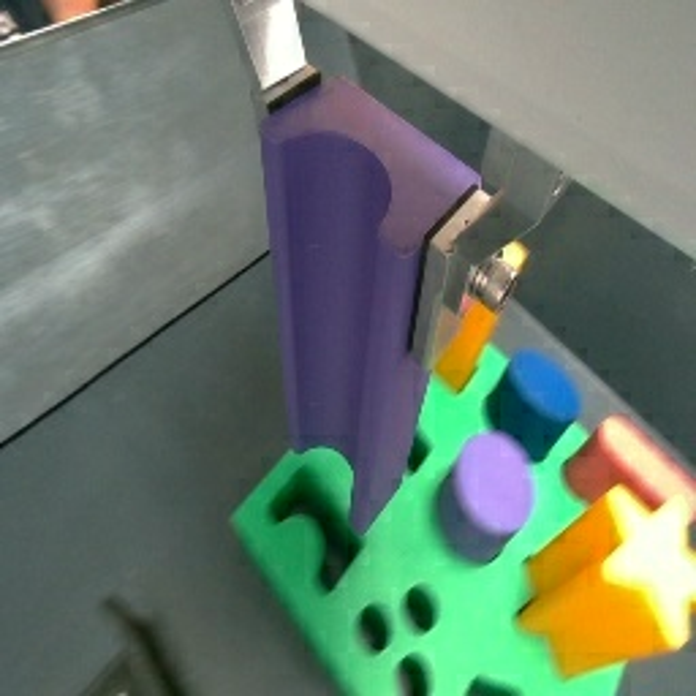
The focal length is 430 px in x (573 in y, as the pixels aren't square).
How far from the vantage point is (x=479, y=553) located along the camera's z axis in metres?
0.271

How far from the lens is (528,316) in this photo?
0.455m

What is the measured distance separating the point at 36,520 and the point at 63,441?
5.0cm

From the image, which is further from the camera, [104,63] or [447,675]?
[104,63]

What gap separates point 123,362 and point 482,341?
12.45 inches

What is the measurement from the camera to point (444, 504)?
28.3 cm

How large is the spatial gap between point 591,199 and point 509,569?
26.2cm

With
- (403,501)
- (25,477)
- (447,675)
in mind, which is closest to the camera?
(447,675)

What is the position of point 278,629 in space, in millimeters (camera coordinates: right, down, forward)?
(-44, 152, 304)

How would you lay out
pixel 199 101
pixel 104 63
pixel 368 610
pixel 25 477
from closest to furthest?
1. pixel 368 610
2. pixel 25 477
3. pixel 104 63
4. pixel 199 101

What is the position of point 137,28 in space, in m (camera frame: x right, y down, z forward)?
(-0.190, -0.224, 0.393)

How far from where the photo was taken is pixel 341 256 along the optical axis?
6.42 inches

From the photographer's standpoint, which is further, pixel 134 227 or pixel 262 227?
pixel 262 227

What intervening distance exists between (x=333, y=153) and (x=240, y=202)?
33.2 cm

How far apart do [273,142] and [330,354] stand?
0.284 ft

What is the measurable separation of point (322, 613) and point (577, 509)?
0.195m

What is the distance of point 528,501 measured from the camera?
25.6 centimetres

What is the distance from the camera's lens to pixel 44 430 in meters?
0.356

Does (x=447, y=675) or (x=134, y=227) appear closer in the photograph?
(x=447, y=675)

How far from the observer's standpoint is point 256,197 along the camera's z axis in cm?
45.4

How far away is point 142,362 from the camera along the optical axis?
393 millimetres

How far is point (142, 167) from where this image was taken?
39.4 cm

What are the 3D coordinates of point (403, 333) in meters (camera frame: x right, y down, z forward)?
(0.019, -0.003, 0.127)
